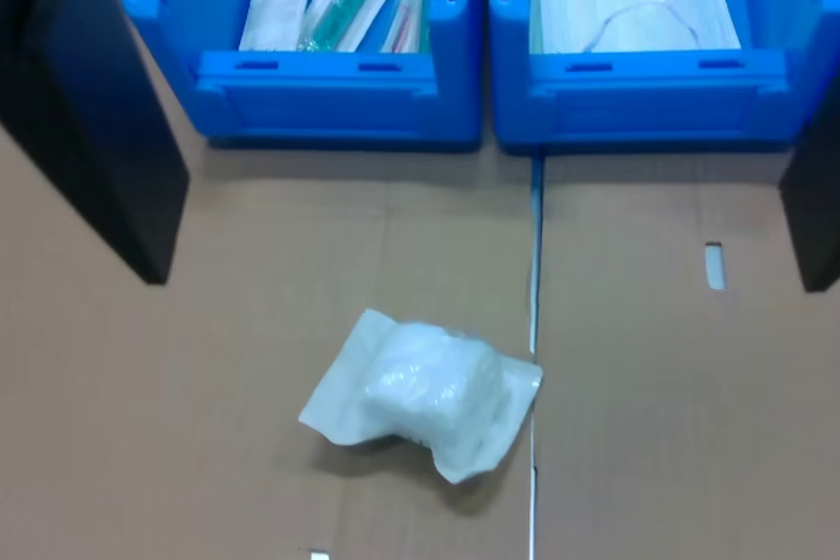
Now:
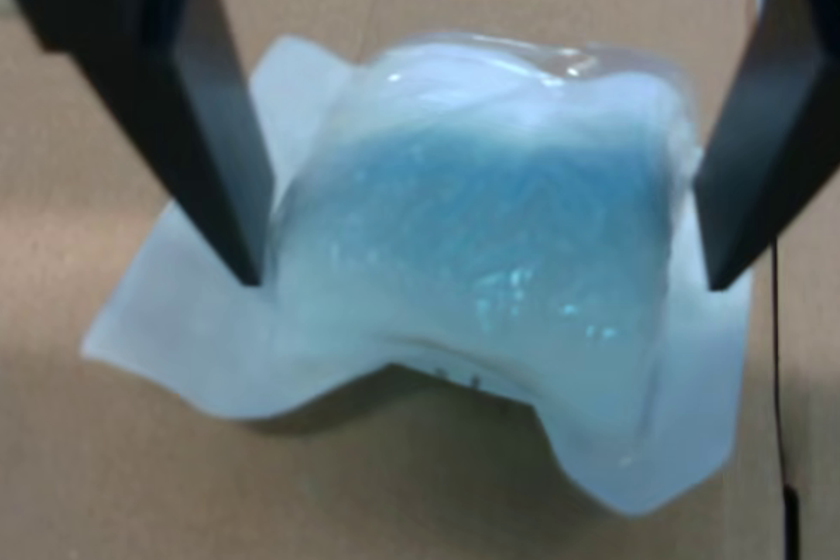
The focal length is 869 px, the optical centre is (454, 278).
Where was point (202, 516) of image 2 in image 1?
[335, 488]
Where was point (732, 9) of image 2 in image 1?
[523, 273]
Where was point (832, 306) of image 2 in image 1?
[554, 392]
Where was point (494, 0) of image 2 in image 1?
[426, 282]
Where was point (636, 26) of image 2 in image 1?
[483, 286]
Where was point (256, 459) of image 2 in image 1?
[351, 468]
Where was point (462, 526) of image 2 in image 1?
[421, 482]
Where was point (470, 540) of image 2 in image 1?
[425, 486]
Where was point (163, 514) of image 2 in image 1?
[322, 488]
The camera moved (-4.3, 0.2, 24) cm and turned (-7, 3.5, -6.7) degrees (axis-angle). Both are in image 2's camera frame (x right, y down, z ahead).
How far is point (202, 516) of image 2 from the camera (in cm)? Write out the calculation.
Match in image 1: (335, 488)
Lens distortion: small
Corrected for the turn = (335, 488) rotated by (7, -3.5, 6.7) degrees = (266, 362)
Shift in y = 362 - 516 = -154 px
Pixels from centre = 362 - 278 = 84 px
Depth = (focal length · move down - pixels from centre · move ahead) / shift = (869 · 0.2 - 84 · 24) / (-154) = (173.8 - 2016) / (-154) = -1842.2 / (-154) = 12.0 cm
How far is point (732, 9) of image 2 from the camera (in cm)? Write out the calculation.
Match in image 1: (523, 273)
Lens distortion: small
Corrected for the turn = (523, 273) rotated by (7, -3.5, 6.7) degrees = (476, 172)
Shift in x = 476 - 732 = -256 px
Pixels from centre = 476 - 454 = 22 px
Depth = (focal length · move right - pixels from centre · move ahead) / shift = (869 · (-4.3) - 22 · 24) / (-256) = (-3736.7 - 528) / (-256) = -4264.7 / (-256) = 16.7 cm
